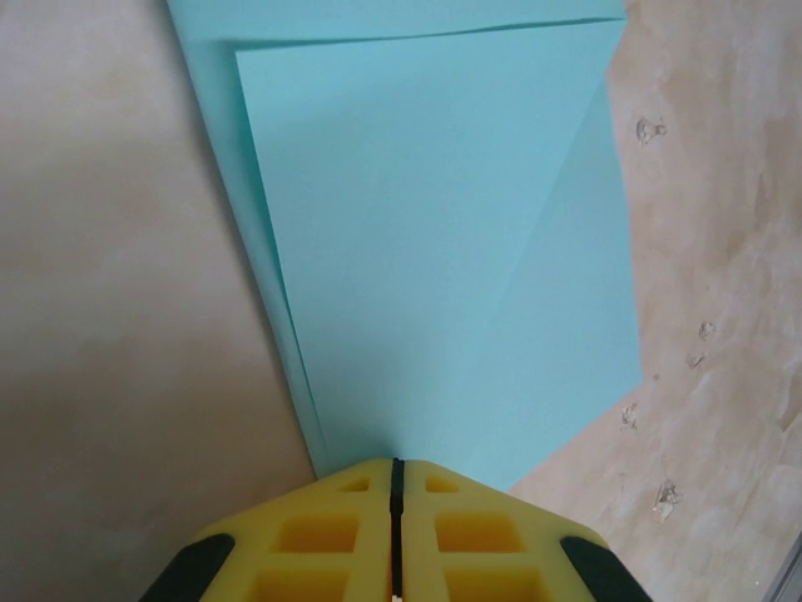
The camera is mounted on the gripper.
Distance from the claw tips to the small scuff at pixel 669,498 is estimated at 5 inches.
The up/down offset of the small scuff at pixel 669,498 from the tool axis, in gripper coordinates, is 2 inches down.
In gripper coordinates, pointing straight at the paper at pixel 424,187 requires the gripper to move up.
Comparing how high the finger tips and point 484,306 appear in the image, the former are lower.
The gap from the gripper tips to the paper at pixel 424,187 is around 2 inches.
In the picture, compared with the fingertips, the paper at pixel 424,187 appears higher.
